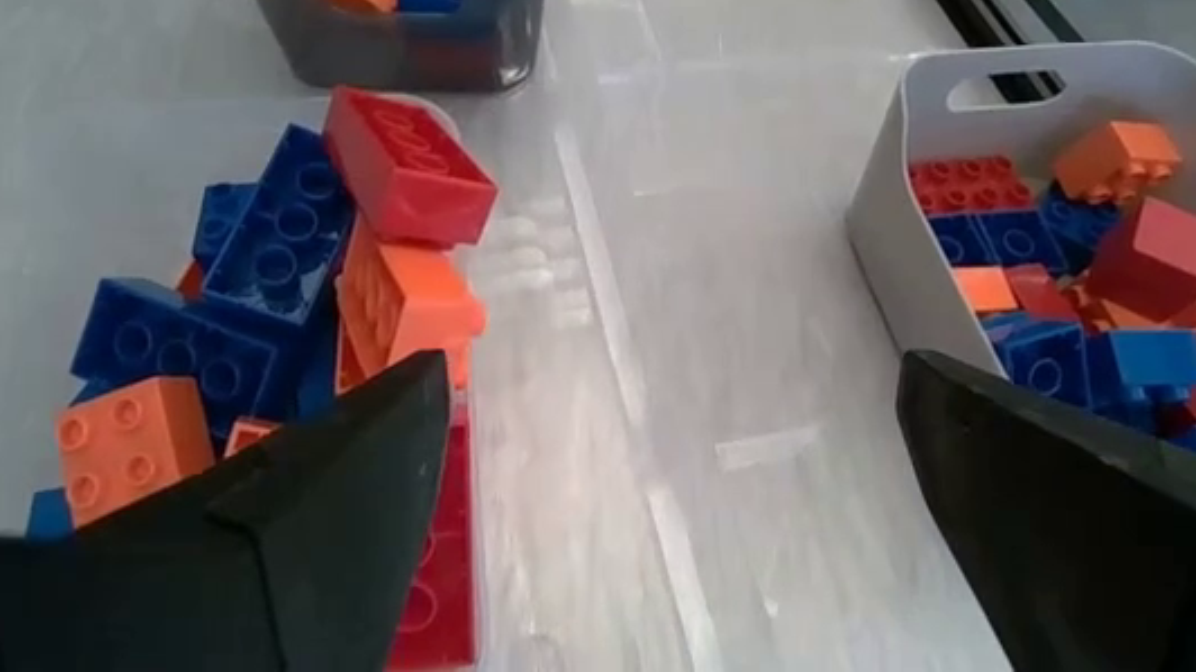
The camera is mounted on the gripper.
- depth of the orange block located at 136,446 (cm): 19.8
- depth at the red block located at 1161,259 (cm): 26.5
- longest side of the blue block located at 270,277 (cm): 5.6
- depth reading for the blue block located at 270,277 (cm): 23.0
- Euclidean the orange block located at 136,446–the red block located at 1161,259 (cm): 34.3
